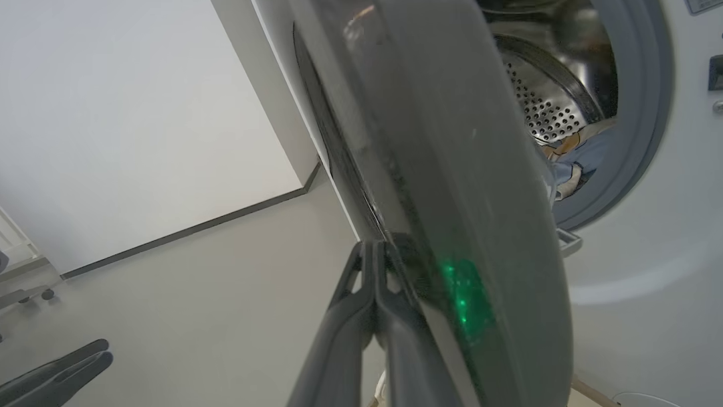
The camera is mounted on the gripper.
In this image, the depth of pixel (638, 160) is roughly 238 mm.
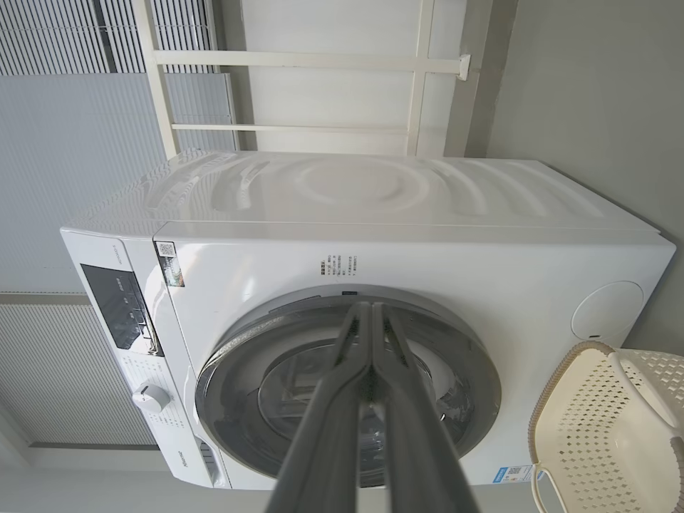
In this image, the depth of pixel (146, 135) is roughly 1172 mm.
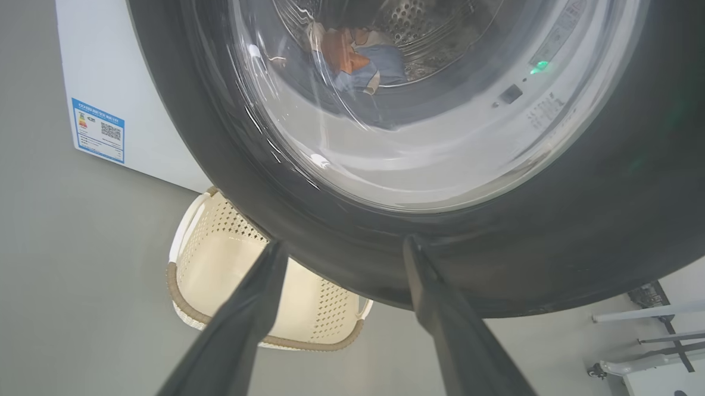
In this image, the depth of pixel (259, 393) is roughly 437 mm.
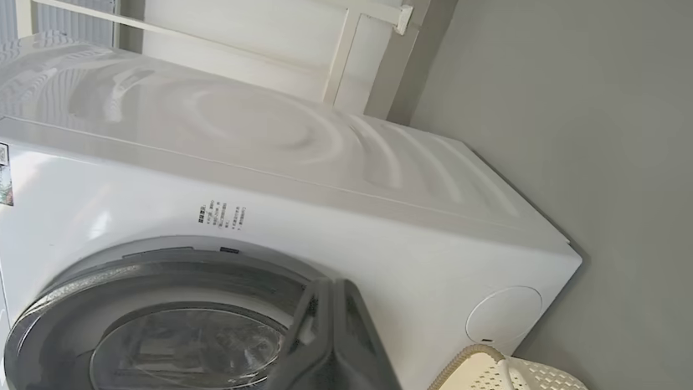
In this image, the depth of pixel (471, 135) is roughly 870 mm.
